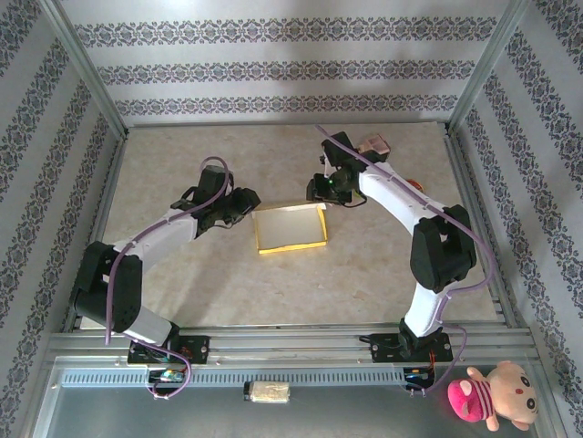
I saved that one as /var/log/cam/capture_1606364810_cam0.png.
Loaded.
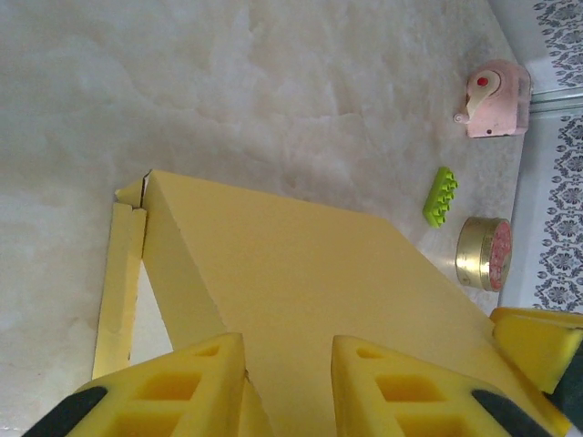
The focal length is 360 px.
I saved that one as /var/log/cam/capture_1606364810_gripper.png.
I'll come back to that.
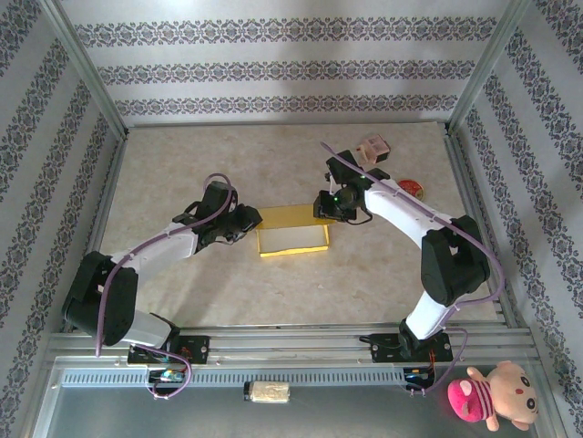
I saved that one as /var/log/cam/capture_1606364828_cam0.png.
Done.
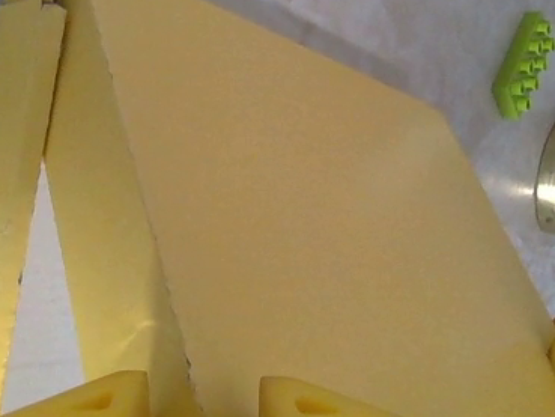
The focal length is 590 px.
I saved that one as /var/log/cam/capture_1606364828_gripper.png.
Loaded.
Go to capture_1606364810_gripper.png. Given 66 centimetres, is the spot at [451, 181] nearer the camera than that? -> yes
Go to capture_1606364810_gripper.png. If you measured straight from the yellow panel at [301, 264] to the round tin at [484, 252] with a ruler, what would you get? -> 36.5 centimetres
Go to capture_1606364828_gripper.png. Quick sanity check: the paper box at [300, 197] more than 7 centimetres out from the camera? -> yes
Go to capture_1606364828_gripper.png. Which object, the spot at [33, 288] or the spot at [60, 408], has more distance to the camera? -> the spot at [33, 288]
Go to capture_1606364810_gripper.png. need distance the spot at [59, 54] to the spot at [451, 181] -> 38.7 centimetres
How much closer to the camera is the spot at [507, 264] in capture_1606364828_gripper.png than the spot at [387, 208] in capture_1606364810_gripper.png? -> 9.6 centimetres
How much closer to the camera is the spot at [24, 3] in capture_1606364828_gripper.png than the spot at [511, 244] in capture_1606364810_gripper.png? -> 36.4 centimetres
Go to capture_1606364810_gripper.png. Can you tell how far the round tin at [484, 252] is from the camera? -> 43.9 centimetres
